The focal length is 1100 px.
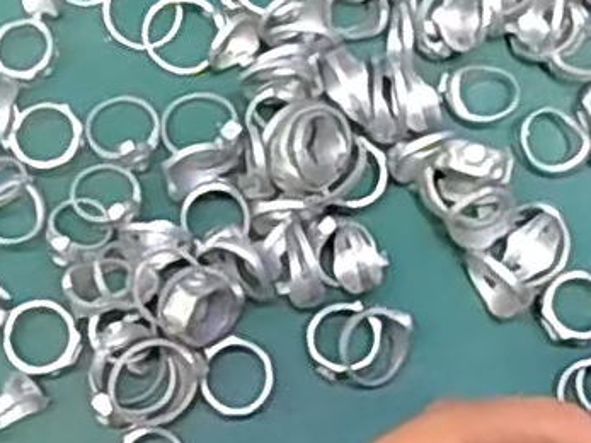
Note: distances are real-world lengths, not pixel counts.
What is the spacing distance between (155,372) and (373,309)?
6.7 centimetres

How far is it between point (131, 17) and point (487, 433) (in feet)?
0.605

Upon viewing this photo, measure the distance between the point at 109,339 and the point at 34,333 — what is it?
2.8 centimetres

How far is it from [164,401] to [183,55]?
4.29 inches

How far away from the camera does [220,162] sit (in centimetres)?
33.8

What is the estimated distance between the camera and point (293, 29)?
344mm

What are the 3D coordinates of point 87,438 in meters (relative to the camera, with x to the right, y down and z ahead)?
(-0.061, 0.063, 0.321)

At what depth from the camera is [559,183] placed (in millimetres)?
340

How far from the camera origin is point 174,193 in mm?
333

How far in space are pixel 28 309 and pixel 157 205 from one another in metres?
0.050

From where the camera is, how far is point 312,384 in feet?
1.067

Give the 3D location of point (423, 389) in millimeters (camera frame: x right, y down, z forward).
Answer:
(37, 49, 328)

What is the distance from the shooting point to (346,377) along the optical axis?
325mm

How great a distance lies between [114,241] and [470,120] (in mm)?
116

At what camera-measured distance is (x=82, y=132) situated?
1.110ft

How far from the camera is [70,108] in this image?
344mm

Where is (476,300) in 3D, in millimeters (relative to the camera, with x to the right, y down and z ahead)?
(53, 23, 335)

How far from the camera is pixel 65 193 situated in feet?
1.110
